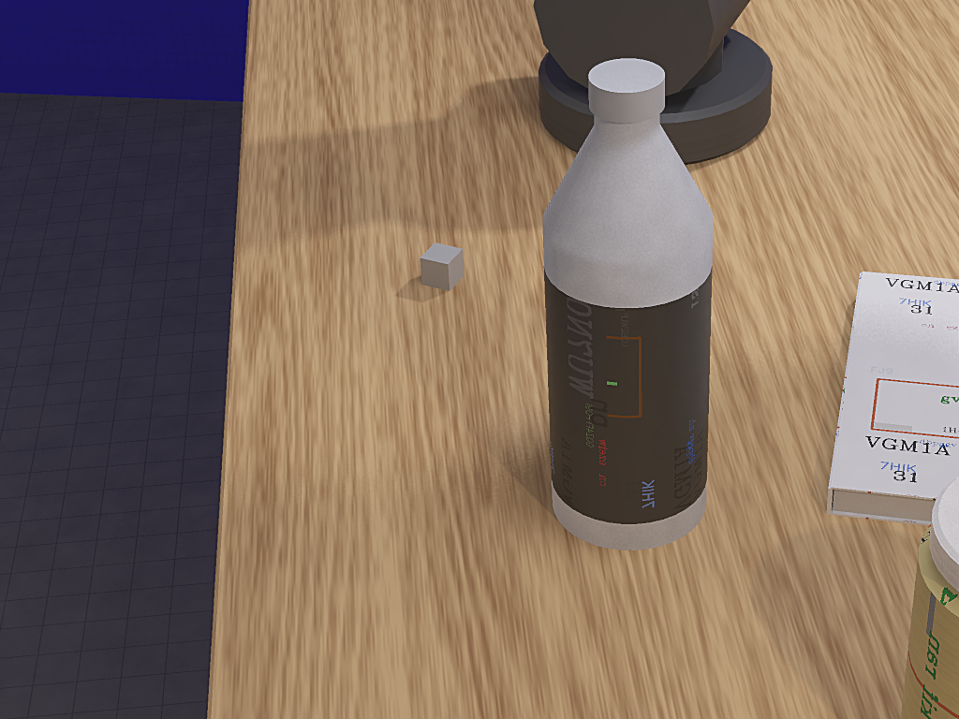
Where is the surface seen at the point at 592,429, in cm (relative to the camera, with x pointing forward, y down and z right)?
(80.5, 3.0, 4.8)

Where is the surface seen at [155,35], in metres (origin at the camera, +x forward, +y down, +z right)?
(3.240, -0.553, -0.551)

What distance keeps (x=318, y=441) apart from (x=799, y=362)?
0.242 meters

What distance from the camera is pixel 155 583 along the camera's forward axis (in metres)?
2.260

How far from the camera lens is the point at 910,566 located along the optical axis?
0.820 m

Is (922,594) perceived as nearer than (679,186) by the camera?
Yes

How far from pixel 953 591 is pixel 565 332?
0.207 meters

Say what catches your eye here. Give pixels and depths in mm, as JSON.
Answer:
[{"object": "cube", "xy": [442, 266], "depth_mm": 1011}]

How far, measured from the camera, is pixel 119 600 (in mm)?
2239

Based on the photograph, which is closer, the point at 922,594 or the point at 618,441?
the point at 922,594

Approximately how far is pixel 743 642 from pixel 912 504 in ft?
0.365

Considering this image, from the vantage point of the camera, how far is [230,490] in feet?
2.910

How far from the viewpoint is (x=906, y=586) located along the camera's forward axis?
0.810m

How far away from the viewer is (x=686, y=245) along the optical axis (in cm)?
75.8

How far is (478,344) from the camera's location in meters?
0.976

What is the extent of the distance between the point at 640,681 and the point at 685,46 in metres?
0.432

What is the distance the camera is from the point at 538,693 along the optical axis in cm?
76.8

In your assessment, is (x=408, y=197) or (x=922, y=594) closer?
(x=922, y=594)
